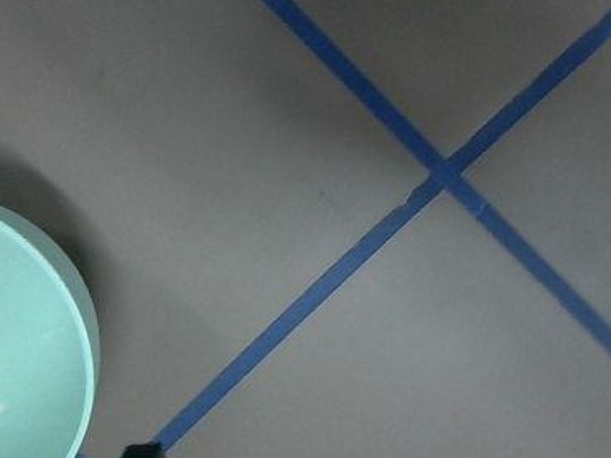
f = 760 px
Q1. Camera-to-point at (348, 432) range?
Options: 391 mm | 154 mm | 246 mm
A1. 391 mm

Q2. What's the depth to the point at (237, 282)?
Options: 209 mm | 376 mm
A2. 376 mm

Q3. Give an estimate of the distance between the point at (254, 396) and the point at (48, 150).
Options: 62 mm | 156 mm | 99 mm | 40 mm
A3. 156 mm

Q4. how far away is the point at (254, 396) from the camera in this shot
Options: 196 mm | 276 mm | 547 mm | 388 mm
A4. 388 mm

Q5. Estimate the distance that separates the point at (348, 432) and the point at (252, 20).
Options: 100 mm | 208 mm
A5. 208 mm

Q6. Camera distance of the point at (252, 20)?
Options: 178 mm | 686 mm | 1346 mm | 350 mm
A6. 350 mm

Q7. distance from the point at (237, 282) to the point at (106, 411)?
Options: 94 mm | 45 mm
A7. 94 mm

